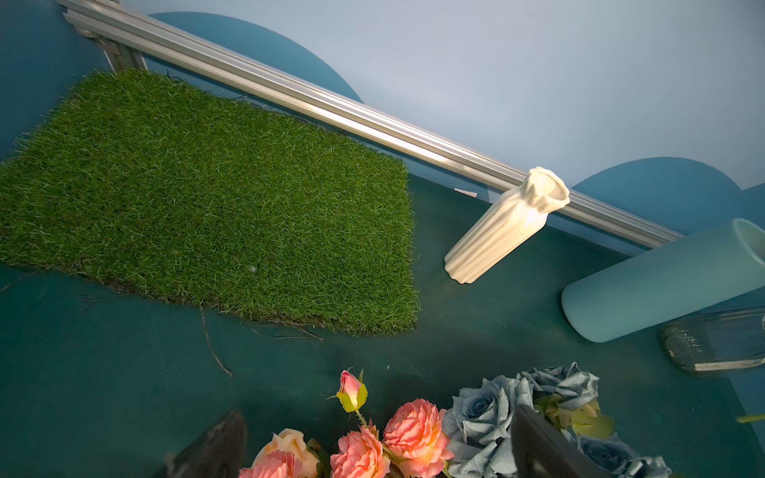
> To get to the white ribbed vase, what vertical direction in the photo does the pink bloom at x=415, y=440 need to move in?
Up.
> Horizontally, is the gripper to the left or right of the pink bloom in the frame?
Left.
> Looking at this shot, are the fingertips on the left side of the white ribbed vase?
Yes.
